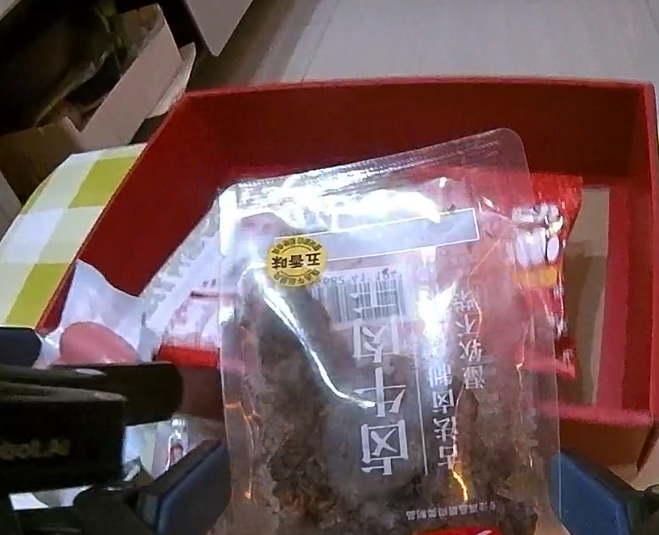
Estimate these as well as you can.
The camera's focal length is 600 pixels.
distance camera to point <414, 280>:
14.6 centimetres
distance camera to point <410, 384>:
13.5 centimetres
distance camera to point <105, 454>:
11.3 centimetres
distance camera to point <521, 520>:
12.2 centimetres
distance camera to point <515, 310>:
14.0 centimetres
